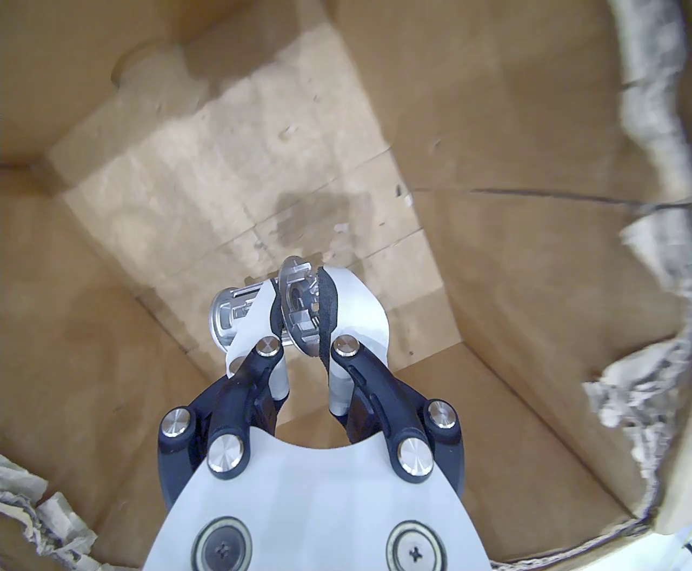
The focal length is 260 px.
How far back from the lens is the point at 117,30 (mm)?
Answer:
Around 110 millimeters.
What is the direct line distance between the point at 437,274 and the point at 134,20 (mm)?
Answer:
Around 239 millimeters.
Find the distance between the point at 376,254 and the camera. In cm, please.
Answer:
Around 20.7 centimeters.
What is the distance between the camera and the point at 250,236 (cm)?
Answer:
Around 19.5 centimeters.
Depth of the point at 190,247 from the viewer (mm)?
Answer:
Around 194 millimeters.
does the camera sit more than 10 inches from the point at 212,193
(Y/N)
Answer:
N.
